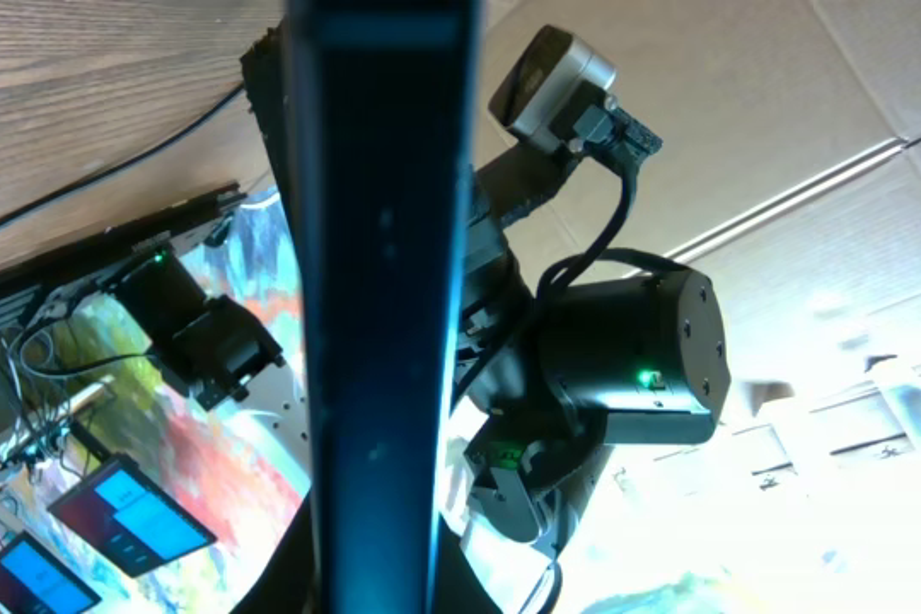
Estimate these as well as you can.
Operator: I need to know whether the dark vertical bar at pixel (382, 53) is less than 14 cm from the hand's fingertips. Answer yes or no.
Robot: Yes
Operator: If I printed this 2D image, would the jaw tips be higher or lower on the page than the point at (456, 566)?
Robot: Higher
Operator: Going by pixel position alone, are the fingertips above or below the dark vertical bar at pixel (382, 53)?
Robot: Below
